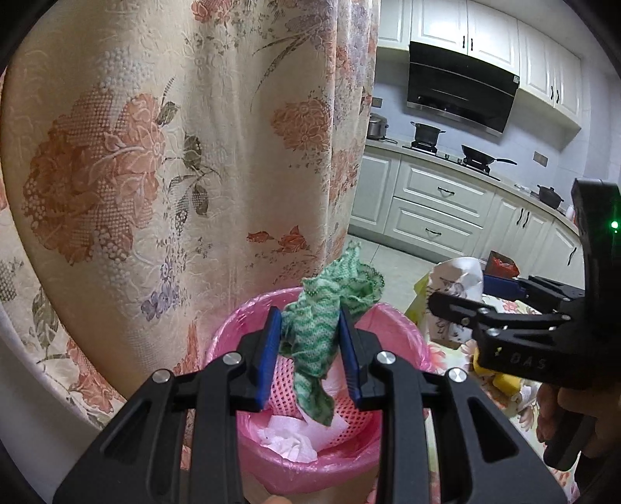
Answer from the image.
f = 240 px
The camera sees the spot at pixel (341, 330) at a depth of 10.7 centimetres.
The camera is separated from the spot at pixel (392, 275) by 153.7 centimetres.
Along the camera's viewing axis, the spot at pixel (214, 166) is 19.2 centimetres out.
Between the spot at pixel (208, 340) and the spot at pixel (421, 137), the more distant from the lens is the spot at pixel (421, 137).
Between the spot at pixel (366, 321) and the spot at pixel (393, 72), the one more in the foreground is the spot at pixel (366, 321).
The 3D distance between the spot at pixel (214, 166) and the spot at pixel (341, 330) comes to 17.3 centimetres.
